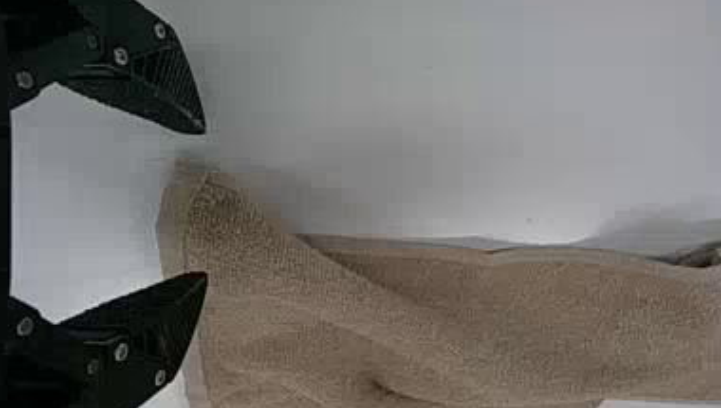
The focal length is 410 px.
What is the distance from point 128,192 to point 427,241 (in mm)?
169

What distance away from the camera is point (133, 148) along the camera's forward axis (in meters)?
0.198

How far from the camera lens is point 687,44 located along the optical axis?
0.221 metres

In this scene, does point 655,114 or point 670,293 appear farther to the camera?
point 670,293

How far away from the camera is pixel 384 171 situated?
0.743 feet

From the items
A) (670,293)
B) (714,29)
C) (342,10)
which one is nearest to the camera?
(342,10)

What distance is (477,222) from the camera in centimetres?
25.3

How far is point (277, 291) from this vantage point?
0.229 m

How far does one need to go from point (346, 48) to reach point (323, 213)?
8.9 centimetres

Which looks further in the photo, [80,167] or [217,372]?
[217,372]

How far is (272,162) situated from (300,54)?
0.056 metres

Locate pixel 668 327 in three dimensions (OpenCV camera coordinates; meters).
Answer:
(0.213, 0.085, 0.286)

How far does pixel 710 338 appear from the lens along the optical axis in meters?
0.291

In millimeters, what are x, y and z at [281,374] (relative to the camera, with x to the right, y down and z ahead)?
(-52, 111, 268)

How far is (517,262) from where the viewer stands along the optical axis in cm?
26.0

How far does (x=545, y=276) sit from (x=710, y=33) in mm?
160

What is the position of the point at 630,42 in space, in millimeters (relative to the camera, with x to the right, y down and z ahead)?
(142, -85, 216)

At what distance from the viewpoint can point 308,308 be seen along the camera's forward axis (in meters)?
0.243

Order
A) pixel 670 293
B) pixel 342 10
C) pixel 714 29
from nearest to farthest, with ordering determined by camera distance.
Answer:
pixel 342 10 < pixel 714 29 < pixel 670 293

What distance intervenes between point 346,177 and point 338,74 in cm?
5.4

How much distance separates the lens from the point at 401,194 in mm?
235

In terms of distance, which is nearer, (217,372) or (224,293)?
(224,293)

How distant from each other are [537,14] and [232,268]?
202mm
